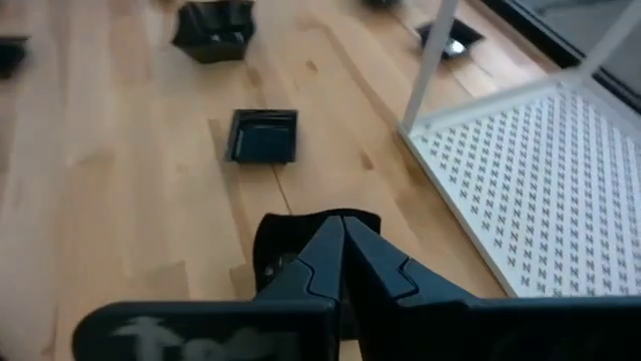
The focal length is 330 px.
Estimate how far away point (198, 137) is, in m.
0.311
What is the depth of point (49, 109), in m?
0.327
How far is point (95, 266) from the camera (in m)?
0.242
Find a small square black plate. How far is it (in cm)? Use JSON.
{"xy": [261, 143], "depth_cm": 29.6}
